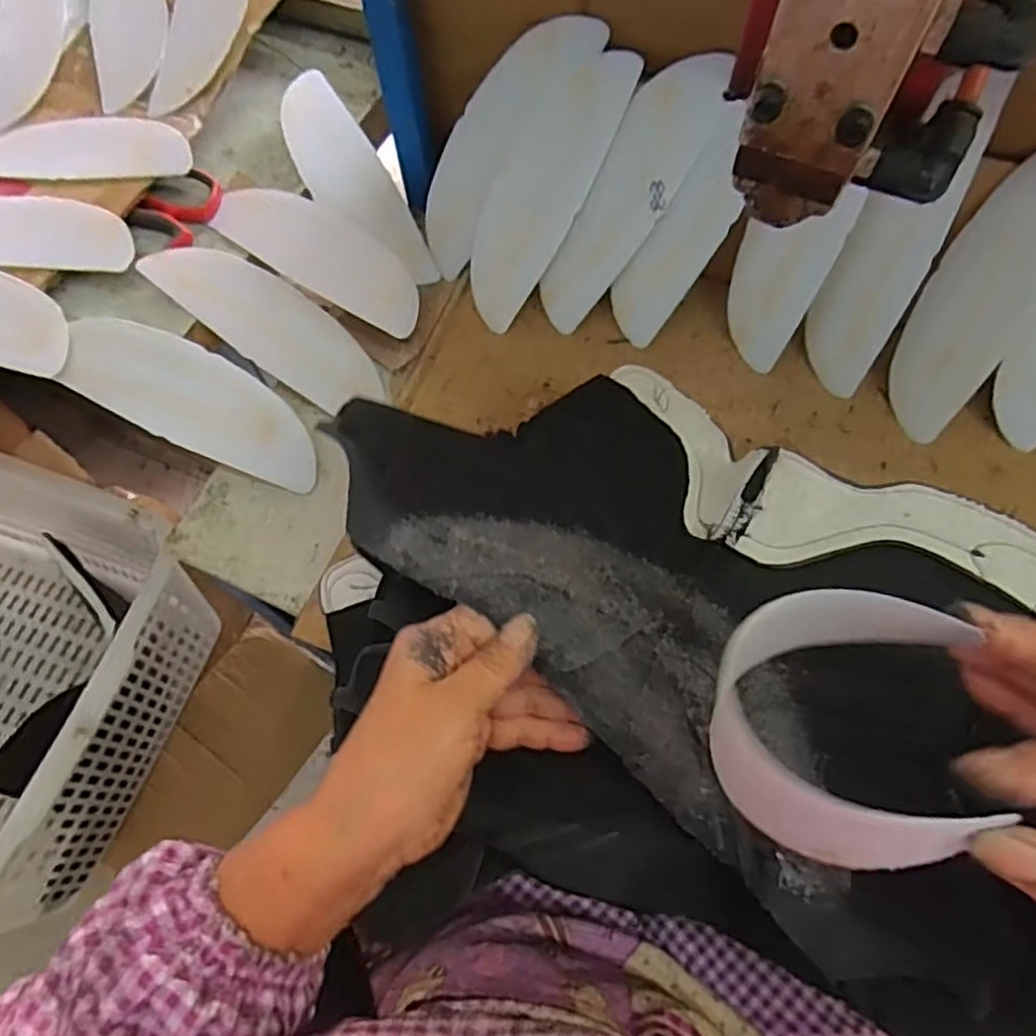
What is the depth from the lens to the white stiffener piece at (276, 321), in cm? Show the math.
Edge pixels: (167, 250), (378, 400)
Physical span parallel to the image plane ≈ 20.3 cm
Span in pixels = √((378 - 167)² + (400 - 250)²) = 259 px
Focal length ≈ 700 px
Distance from the camera = focal length × physical span / span in pixels = 700 × 20.3 / 259 = 54.9 cm
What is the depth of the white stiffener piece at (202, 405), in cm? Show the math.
Edge pixels: (70, 342), (317, 454)
Physical span parallel to the image plane ≈ 19.9 cm
Span in pixels = √((317 - 70)² + (454 - 342)²) = 271 px
Distance from the camera = focal length × physical span / span in pixels = 700 × 19.9 / 271 = 51.4 cm
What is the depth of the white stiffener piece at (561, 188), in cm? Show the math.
Edge pixels: (630, 51), (486, 324)
Physical span parallel to the image plane ≈ 24.1 cm
Span in pixels = √((630 - 486)² + (324 - 51)²) = 309 px
Distance from the camera = focal length × physical span / span in pixels = 700 × 24.1 / 309 = 54.6 cm
